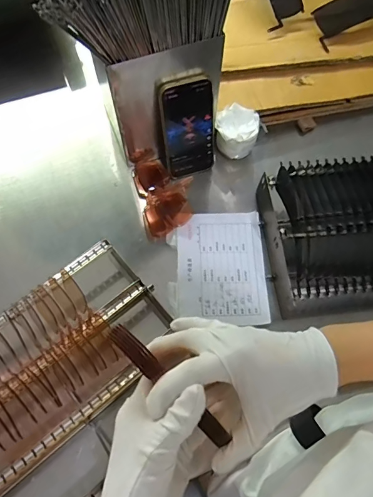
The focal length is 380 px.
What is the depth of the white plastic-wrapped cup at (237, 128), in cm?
61.8
